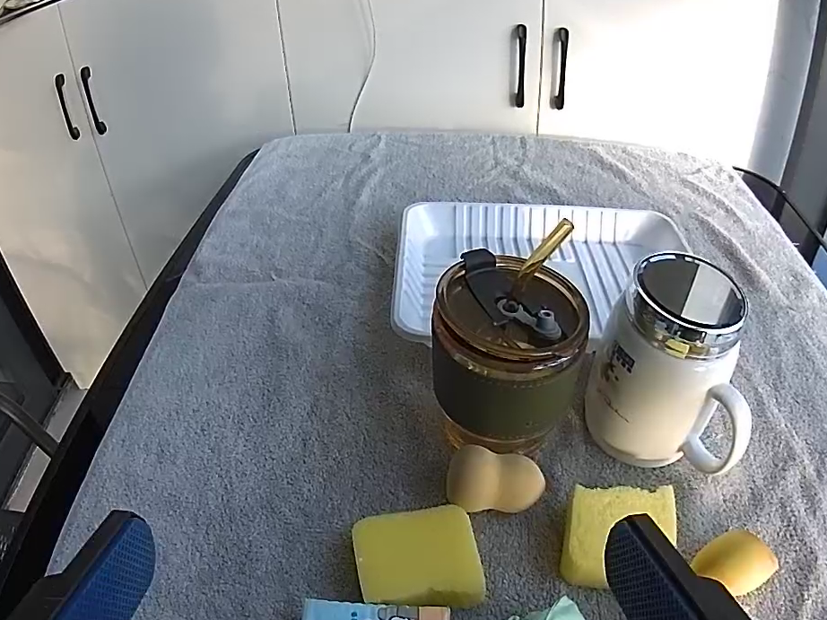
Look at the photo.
If this photo were cropped to just its left half, would most of the white tray at pixel (607,243) survive the crop?

no

Within the frame, could more equal-width items be lined up side by side to the right of the white tray at pixel (607,243) than to its left?

no

